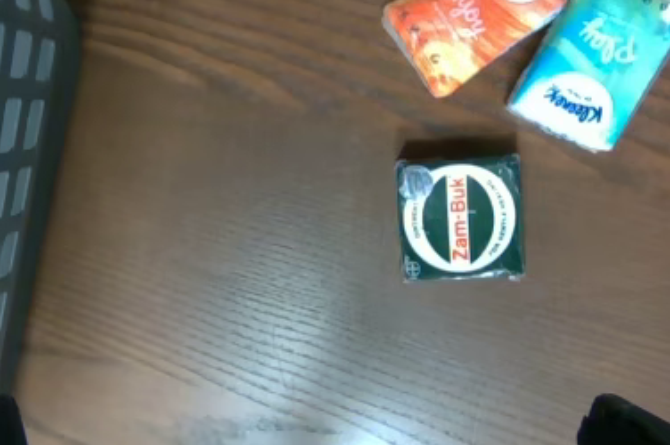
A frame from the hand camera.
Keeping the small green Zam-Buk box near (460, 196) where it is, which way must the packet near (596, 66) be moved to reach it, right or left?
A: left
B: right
A
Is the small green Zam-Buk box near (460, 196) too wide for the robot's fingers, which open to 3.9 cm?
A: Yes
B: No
A
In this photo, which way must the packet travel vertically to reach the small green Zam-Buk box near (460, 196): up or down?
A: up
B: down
B
